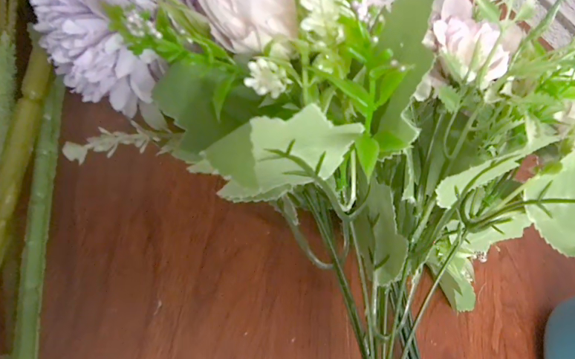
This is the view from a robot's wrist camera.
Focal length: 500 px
Need depth of the point at column 287, row 151 from the camera. (in millimeters) Just the number.
Answer:
150
Identify whichever of the point at column 36, row 207 and the point at column 190, row 250 lies farther from the camera.
Answer:
point at column 190, row 250
What's the range from the camera to the point at column 122, row 248? (in millimeters) Just the number.
Answer:
224
